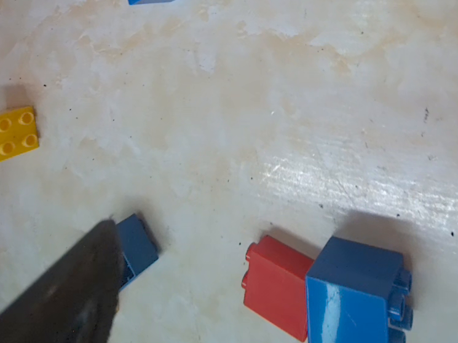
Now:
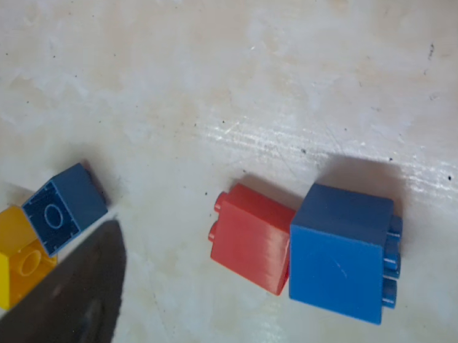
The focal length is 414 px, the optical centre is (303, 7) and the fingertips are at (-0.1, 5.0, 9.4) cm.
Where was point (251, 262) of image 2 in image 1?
[278, 309]
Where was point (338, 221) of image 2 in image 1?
[349, 271]
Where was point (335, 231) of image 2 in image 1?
[345, 280]
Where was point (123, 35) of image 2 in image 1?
[168, 101]
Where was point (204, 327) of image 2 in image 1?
out of view
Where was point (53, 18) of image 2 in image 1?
[112, 87]
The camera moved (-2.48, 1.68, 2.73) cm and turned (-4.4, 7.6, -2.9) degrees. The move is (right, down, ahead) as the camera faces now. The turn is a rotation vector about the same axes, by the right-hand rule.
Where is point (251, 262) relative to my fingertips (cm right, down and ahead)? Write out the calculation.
Match in image 1: (278, 309)
Lens distortion: small
With the camera's turn undone = (278, 309) rotated by (4.4, -7.6, 2.9) degrees = (211, 265)
Shift in x = 211 - 251 = -40 px
Pixels from centre = 211 - 303 = -92 px
Depth = (focal length · move right - pixels from centre · move ahead) / shift = (414 · (-2.48) - (-92) · 2.73) / (-40) = (-1026.72 - (-251.16)) / (-40) = -775.56 / (-40) = 19.4 cm
Right of the camera ≈ -2.5 cm
Down from the camera ≈ 11.2 cm
Offset = (right, down, depth) - fingertips = (-2.5, 11.2, 19.4) - (-0.1, 5.0, 9.4) = (-2.4, 6.2, 10.0) cm
Between the fingers? no
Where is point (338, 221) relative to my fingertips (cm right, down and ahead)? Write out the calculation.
Match in image 1: (349, 271)
Lens distortion: small
With the camera's turn undone = (349, 271) rotated by (4.4, -7.6, 2.9) degrees = (281, 228)
Shift in x = 281 - 338 = -57 px
Pixels from centre = 281 - 303 = -22 px
Depth = (focal length · move right - pixels from centre · move ahead) / shift = (414 · (-2.48) - (-22) · 2.73) / (-57) = (-1026.72 - (-60.06)) / (-57) = -966.66 / (-57) = 17.0 cm
Right of the camera ≈ 1.4 cm
Down from the camera ≈ 8.3 cm
Offset = (right, down, depth) - fingertips = (1.4, 8.3, 17.0) - (-0.1, 5.0, 9.4) = (1.5, 3.3, 7.6) cm
Between the fingers? no
